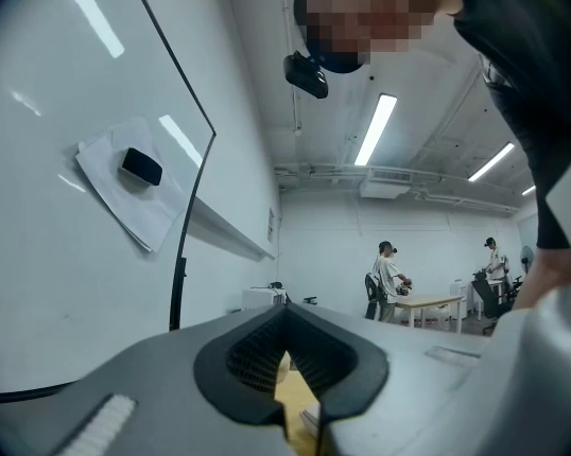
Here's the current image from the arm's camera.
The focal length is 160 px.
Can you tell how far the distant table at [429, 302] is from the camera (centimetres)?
Approx. 166 centimetres.

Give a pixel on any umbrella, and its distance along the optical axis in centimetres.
I can't tell, because I don't see any umbrella.

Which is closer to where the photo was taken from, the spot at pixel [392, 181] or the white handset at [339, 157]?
No white handset in view, so I can't say.

